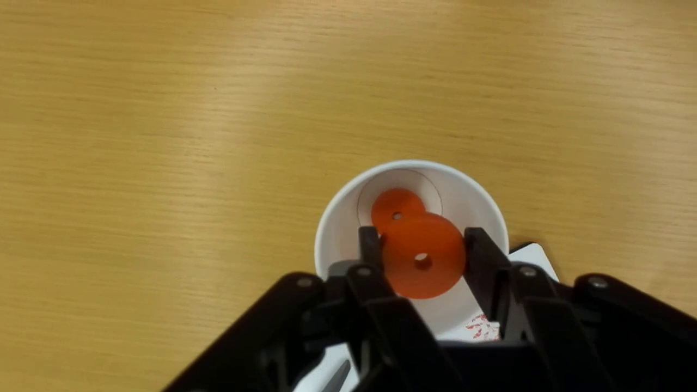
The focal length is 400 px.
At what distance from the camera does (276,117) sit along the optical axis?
11.46 inches

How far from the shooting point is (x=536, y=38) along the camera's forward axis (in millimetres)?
266

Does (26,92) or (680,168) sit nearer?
(680,168)

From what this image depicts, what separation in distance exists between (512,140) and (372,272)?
0.648 feet

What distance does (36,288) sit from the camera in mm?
331

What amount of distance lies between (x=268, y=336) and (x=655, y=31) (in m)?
0.307

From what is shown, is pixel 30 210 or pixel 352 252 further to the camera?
pixel 30 210

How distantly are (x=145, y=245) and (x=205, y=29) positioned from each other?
0.172 meters

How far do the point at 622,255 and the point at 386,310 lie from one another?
10.35 inches

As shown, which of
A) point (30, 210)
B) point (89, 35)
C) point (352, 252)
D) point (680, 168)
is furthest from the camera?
point (30, 210)

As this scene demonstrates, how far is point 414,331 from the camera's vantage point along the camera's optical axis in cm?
9.1

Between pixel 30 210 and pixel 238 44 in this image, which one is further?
pixel 30 210

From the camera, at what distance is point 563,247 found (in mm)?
288

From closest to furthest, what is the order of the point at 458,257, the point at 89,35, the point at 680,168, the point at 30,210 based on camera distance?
the point at 458,257 → the point at 680,168 → the point at 89,35 → the point at 30,210

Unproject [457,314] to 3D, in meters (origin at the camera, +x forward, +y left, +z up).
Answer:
(0.194, -0.052, -0.057)

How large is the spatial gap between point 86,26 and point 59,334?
249 millimetres

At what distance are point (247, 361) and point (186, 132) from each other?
0.249 meters

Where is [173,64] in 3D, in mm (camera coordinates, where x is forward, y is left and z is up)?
(292, 129, 98)

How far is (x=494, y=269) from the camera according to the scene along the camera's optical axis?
0.134m

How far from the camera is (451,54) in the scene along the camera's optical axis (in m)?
0.273

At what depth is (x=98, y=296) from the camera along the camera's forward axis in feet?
1.072

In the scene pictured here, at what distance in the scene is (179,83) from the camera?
0.294m

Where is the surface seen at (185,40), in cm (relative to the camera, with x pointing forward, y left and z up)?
(28.8, 11.9, 11.4)
